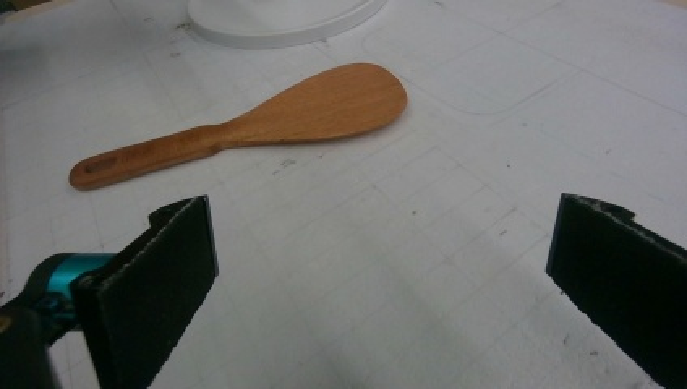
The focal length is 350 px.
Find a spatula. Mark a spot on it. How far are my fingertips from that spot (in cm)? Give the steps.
Where the fingertips would meet: pixel (371, 214), depth ≈ 11.2 cm
Spatula: pixel (268, 122), depth ≈ 23.3 cm
Forward = object depth − fingertip depth = 23.3 − 11.2 = 12.1 cm
Right of the fingertips ≈ -5.9 cm
Down from the fingertips ≈ -5.4 cm
Total distance = √(forward² + right² + down²) = √(12.1² + (-5.9)² + (-5.4)²) = 14.5 cm
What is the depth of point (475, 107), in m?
0.23
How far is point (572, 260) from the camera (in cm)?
8.3
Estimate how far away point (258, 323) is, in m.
0.16
